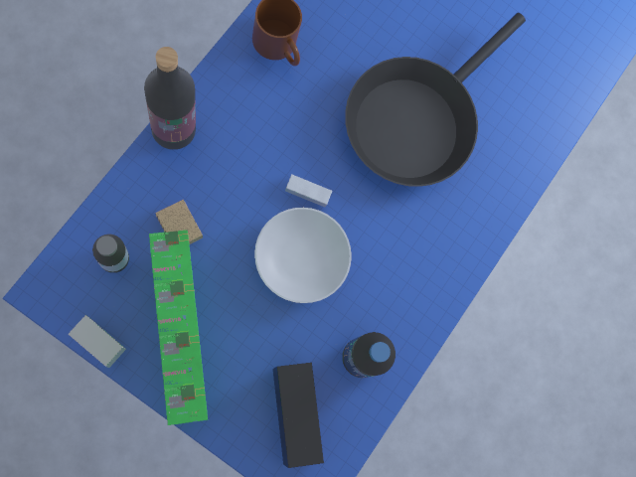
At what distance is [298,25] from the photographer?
1.419 meters

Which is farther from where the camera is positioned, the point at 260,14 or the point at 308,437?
the point at 260,14

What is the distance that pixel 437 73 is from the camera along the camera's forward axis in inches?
57.98

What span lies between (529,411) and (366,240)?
1.134 meters

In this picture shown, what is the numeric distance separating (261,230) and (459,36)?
0.537m

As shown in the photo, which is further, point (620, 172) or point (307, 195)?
point (620, 172)

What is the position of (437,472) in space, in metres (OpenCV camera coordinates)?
(0.329, 0.642, 2.243)

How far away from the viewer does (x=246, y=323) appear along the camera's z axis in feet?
4.490

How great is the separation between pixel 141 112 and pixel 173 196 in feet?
3.316

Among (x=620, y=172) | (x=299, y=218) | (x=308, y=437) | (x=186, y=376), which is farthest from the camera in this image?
(x=620, y=172)

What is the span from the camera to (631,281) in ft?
7.991

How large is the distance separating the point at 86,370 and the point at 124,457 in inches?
9.85

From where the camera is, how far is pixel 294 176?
1410 millimetres

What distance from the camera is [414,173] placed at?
1.460m

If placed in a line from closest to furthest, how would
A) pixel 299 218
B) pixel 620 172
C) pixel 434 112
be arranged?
pixel 299 218, pixel 434 112, pixel 620 172

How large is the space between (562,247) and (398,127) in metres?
1.140

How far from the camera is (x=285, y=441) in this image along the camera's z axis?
1.260 meters

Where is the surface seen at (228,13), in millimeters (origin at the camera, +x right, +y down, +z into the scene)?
(-267, -669, 2427)

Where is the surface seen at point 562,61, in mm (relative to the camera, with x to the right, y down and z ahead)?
(465, -337, 1551)

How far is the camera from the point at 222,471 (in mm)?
2164

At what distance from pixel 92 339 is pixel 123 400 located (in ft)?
3.089

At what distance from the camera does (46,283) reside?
1.336 m

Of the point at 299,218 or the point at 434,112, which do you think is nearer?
the point at 299,218
